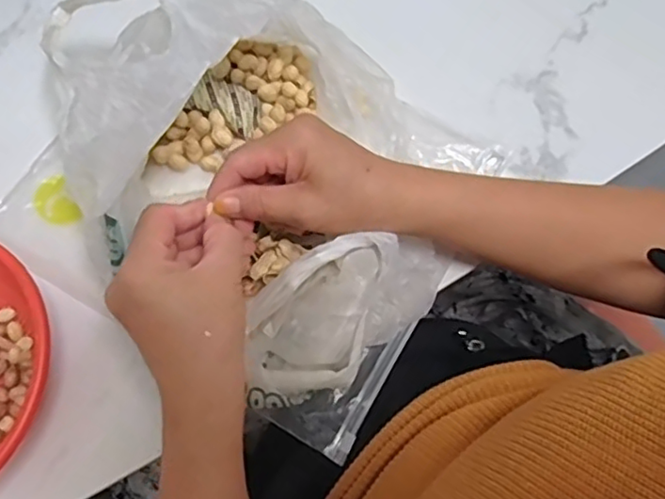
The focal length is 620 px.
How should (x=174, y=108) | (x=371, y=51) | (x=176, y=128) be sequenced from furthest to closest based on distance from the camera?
1. (x=371, y=51)
2. (x=176, y=128)
3. (x=174, y=108)

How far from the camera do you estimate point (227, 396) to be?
322 millimetres

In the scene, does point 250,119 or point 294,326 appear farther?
point 250,119

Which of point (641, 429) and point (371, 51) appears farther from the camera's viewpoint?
point (371, 51)

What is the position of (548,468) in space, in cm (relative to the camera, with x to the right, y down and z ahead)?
(8.9, 9.0, 25.8)

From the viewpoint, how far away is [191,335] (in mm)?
321

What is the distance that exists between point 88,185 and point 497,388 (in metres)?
0.275

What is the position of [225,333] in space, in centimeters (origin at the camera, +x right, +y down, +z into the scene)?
(-5.8, 4.5, 33.2)

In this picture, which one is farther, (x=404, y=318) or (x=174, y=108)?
(x=404, y=318)

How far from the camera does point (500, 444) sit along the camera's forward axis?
11.34 inches

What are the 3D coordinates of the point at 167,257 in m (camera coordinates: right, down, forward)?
(-0.089, 0.004, 0.332)

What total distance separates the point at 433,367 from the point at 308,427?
9.2 cm

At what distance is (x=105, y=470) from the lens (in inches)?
15.26

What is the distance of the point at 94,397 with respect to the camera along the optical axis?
401 millimetres

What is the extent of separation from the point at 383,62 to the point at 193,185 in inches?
11.50

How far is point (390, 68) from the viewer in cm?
65.1

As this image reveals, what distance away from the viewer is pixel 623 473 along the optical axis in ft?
0.784

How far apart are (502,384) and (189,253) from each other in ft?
0.660

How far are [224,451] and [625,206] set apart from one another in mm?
279

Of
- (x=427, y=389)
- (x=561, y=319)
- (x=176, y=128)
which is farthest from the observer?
(x=561, y=319)

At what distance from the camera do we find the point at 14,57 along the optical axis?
488mm

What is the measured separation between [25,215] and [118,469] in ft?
0.624

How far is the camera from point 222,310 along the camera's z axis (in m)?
0.336
